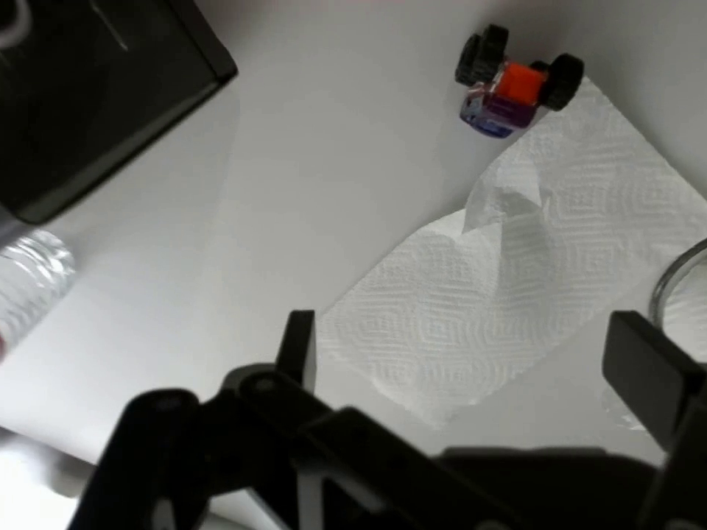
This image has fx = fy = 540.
Q1. Which is nearest the camera out of the spot at (x=74, y=361) and the counter near (x=322, y=154)? Tell me briefly.
A1. The counter near (x=322, y=154) is nearer.

Q2. Compared to the spot at (x=58, y=97), how much farther from the lens is the spot at (x=163, y=29)? Tell me briefly.
A2. That's about 82 millimetres.

Q3. Give me the difference in range between the spot at (x=42, y=419) and the spot at (x=417, y=250), the first being farther. Tell me briefly.
A3. The spot at (x=42, y=419) sits 134 millimetres further back.

